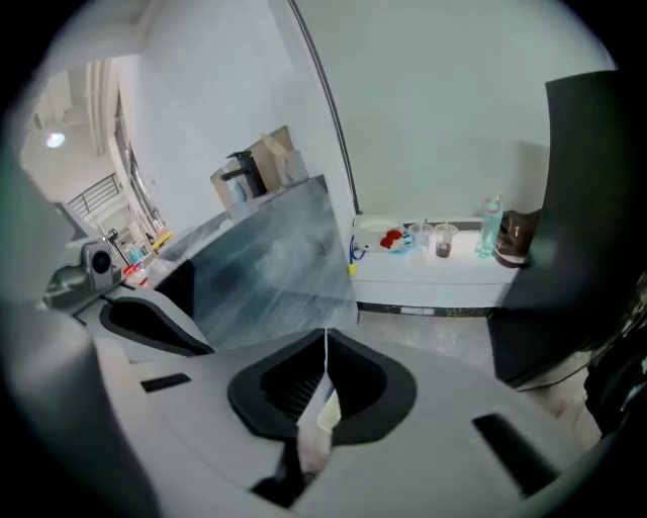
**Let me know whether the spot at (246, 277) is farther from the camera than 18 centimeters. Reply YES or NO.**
YES

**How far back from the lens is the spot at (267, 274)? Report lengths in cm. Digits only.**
28.2

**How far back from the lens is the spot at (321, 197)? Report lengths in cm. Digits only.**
47.5

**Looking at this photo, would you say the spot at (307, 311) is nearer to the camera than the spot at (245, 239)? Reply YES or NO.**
NO

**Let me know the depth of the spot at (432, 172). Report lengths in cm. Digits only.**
52.6

